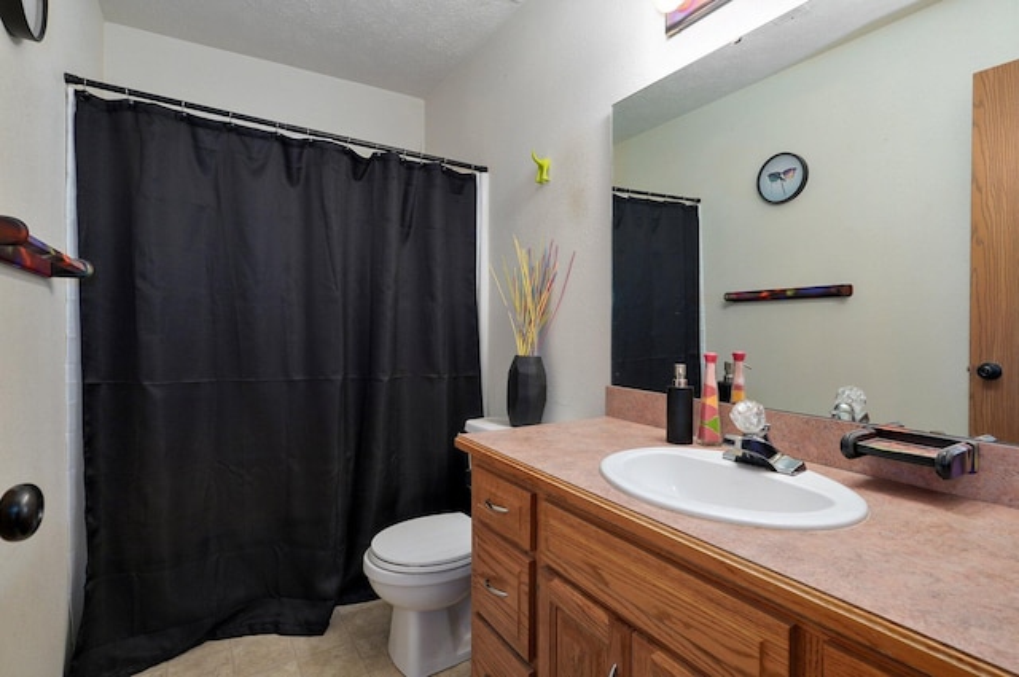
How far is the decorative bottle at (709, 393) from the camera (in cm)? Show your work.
Edges: (709, 351), (709, 445)
Physical size ~ 23.8 cm
Apparent size = 445 - 351 = 94 px
Focal length ~ 480 px
Distance = focal length * physical size / apparent size = 480 * 23.8 / 94 = 121.5 cm
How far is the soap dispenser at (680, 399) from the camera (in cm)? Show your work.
Edges: (680, 363), (680, 445)
Physical size ~ 21.1 cm
Apparent size = 445 - 363 = 82 px
Distance = focal length * physical size / apparent size = 480 * 21.1 / 82 = 123.5 cm
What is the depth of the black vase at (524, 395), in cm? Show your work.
Edges: (527, 355), (526, 426)
Physical size ~ 26.7 cm
Apparent size = sqrt((527 - 526)**2 + (426 - 355)**2) = 71 px
Distance = focal length * physical size / apparent size = 480 * 26.7 / 71 = 180.5 cm
